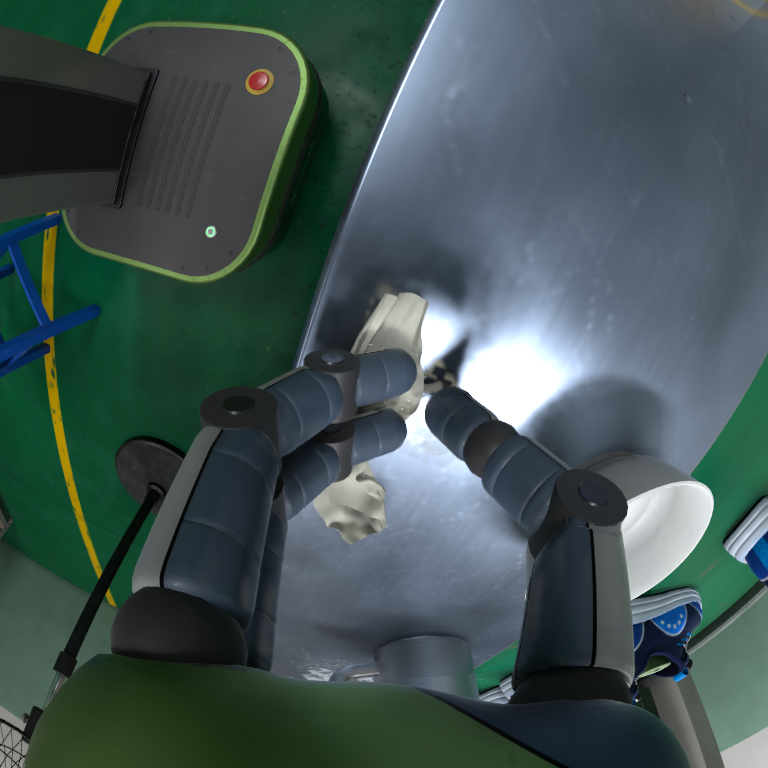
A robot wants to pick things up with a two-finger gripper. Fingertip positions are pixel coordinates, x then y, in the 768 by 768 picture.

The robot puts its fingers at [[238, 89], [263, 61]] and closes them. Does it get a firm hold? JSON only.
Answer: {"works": false, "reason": "slips"}

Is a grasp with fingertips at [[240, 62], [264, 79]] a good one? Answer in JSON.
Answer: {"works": false, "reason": "finger_hits_object"}

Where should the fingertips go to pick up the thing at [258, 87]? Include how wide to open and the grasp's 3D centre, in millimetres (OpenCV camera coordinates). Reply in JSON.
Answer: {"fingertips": [[245, 93], [272, 68]], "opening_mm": 58, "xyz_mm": [-198, -479, 433]}

